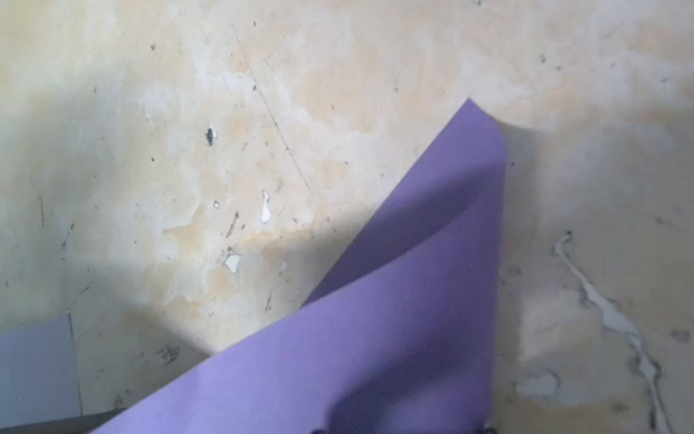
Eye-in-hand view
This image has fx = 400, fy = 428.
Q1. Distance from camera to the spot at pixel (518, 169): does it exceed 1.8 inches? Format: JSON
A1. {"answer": true}

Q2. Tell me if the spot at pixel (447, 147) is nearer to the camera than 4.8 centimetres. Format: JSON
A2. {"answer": false}

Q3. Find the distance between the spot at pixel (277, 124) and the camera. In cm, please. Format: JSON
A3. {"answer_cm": 14.5}

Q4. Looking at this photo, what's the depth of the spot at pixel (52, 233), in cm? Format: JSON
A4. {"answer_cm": 22.7}

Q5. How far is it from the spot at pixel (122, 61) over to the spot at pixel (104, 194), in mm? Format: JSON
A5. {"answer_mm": 58}

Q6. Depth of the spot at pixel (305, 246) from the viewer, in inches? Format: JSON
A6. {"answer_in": 5.4}

